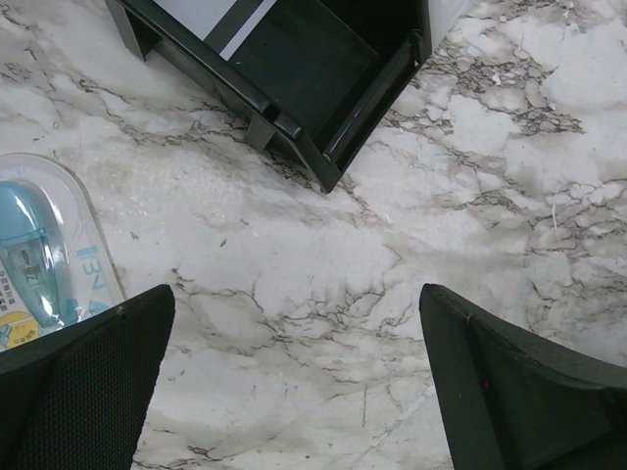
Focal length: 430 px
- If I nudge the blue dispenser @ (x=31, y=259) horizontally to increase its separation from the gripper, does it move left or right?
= left
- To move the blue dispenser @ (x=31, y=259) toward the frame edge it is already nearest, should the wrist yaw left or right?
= right
